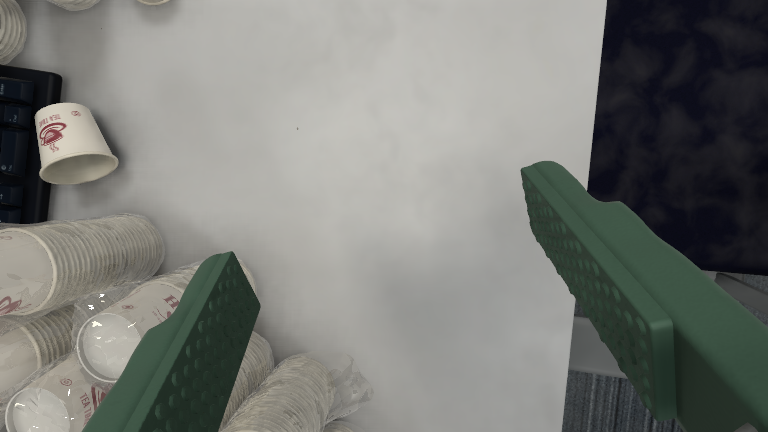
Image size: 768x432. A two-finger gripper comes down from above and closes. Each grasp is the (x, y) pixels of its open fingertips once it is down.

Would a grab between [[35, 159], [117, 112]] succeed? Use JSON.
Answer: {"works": true}

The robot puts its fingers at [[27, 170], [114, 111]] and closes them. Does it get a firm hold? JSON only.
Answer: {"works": true}

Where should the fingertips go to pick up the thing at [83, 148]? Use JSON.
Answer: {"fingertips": [[30, 169], [115, 118]]}

